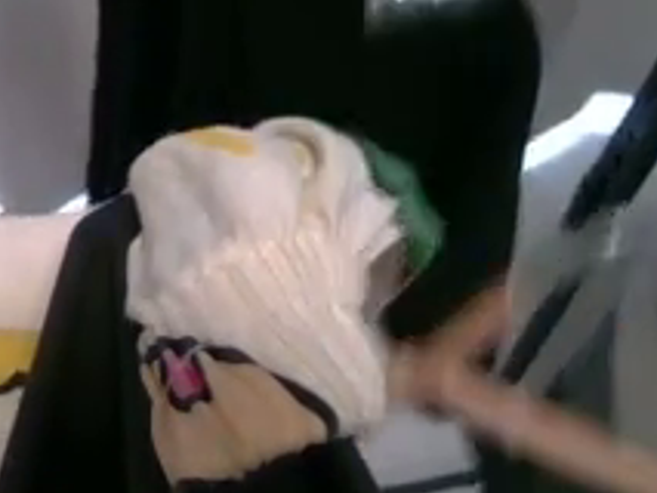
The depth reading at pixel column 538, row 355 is 117.9 cm.
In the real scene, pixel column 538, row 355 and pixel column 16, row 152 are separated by 71.5 cm, point to point.
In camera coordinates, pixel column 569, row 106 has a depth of 162.1 cm.
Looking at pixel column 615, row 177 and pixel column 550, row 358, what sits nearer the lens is pixel column 615, row 177.
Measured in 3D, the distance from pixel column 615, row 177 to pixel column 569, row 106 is 68.2 cm.
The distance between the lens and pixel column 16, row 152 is 135.1 cm.
